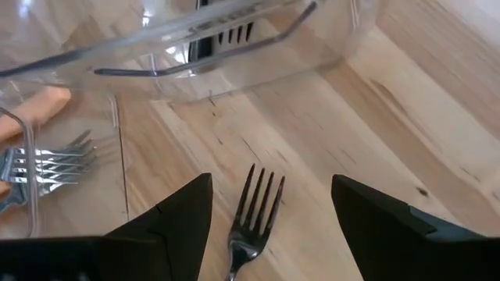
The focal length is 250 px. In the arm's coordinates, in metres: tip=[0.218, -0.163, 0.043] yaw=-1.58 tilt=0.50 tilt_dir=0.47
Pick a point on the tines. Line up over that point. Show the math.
Tines: pixel (256, 198)
Spot straight below the gripper: (292, 175)
Offset right in the image ≈ -0.024 m
Offset up in the image ≈ -0.015 m
Image right, in the arm's axes = (cos(yaw), sin(yaw)) = (cos(-1.58), sin(-1.58)) = (-0.009, -1.000)
Image up, in the arm's axes = (-sin(yaw), cos(yaw)) = (1.000, -0.009)
Move = offset right × image right + offset up × image up = -0.024 × (-0.009, -1.000) + (-0.015) × (1.000, -0.009) = (-0.015, 0.024) m
New position = tip + move = (0.218, -0.163) + (-0.015, 0.024) = (0.203, -0.139) m
Distance to move = √((-0.015)² + 0.024²) = 0.028 m
Lined up before moving (within 0.02 m)? 0.028 ≥ 0.02, so no
